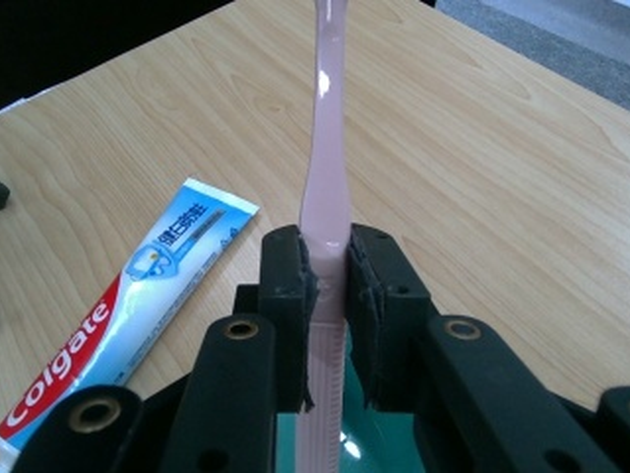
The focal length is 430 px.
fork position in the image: no fork in view
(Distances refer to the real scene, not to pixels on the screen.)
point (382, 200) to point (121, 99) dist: 0.249 m
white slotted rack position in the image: not in view
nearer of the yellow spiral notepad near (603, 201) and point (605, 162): yellow spiral notepad not visible
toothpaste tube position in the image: (132, 296)
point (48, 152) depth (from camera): 0.339 m
